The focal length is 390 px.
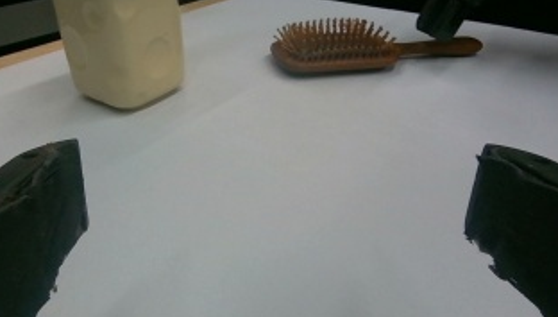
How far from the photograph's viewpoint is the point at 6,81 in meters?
0.363

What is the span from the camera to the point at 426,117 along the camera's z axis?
1.114 ft

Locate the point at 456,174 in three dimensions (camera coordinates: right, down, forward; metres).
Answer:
(0.118, 0.010, 0.274)

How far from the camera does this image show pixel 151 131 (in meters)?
0.299

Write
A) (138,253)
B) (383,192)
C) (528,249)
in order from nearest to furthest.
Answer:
(528,249)
(138,253)
(383,192)

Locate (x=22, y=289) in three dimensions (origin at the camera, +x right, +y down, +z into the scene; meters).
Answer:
(-0.046, 0.024, 0.066)

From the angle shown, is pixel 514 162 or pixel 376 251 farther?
pixel 376 251

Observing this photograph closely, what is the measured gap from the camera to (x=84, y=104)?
33.0 cm

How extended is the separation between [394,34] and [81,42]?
1.260 ft

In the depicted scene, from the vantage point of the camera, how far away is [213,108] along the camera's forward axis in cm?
33.5

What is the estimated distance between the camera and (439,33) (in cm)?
41.1

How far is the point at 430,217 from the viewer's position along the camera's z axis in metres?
0.238

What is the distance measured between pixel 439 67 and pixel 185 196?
0.326 meters

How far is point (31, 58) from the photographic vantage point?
0.417 m

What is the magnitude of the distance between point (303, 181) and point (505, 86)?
0.261m

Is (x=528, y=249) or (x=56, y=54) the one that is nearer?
(x=528, y=249)

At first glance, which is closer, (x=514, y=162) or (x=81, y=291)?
(x=514, y=162)

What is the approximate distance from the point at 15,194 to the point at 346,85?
1.142 feet

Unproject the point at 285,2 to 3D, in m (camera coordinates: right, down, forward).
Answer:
(0.009, -0.264, 0.651)

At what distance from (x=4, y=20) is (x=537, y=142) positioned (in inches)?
72.28

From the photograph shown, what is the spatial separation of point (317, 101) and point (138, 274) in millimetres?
223

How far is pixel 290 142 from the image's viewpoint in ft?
0.970

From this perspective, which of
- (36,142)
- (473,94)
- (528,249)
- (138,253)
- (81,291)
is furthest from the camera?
(473,94)
